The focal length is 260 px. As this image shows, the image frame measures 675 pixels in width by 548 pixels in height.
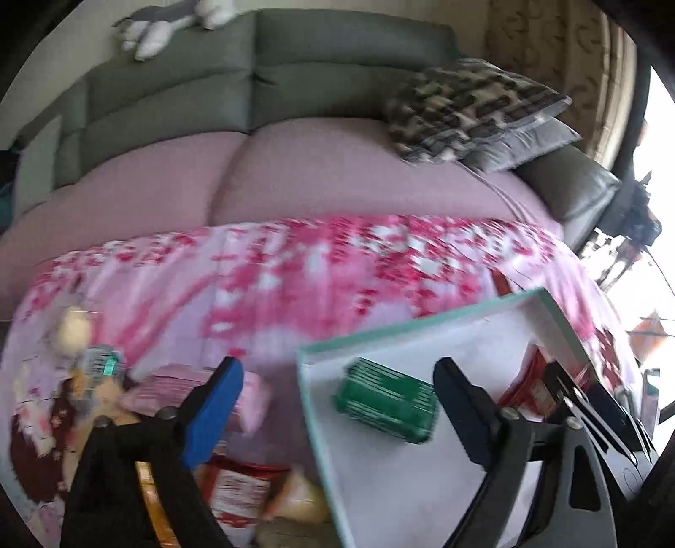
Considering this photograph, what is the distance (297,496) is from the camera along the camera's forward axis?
11.5cm

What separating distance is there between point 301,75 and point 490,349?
2.935 feet

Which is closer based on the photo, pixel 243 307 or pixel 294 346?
pixel 294 346

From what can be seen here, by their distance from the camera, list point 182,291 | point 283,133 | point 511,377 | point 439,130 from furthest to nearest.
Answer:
point 283,133 > point 439,130 > point 182,291 > point 511,377

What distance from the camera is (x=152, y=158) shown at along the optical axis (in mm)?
518

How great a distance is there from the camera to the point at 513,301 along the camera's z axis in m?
0.237

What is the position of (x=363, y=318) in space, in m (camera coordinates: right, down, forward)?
(0.025, 0.026, 0.239)

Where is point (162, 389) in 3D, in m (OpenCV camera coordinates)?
(-0.120, 0.068, 0.140)

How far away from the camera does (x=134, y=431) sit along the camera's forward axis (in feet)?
0.184

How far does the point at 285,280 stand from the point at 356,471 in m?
0.190

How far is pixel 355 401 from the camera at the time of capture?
16.7cm

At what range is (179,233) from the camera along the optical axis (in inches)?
12.13

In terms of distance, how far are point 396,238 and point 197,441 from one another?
0.988ft

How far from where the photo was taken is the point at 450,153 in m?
0.445

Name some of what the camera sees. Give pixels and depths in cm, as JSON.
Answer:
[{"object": "green snack pack", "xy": [385, 405], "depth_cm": 16.6}, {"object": "flowery pink cloth", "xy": [295, 274], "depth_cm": 26.7}, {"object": "white box", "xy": [421, 484], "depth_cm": 14.6}, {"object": "pink pack", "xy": [249, 394], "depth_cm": 16.1}]

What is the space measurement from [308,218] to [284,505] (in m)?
0.325

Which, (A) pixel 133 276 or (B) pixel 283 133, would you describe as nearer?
(A) pixel 133 276

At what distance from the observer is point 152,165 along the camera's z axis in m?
0.488
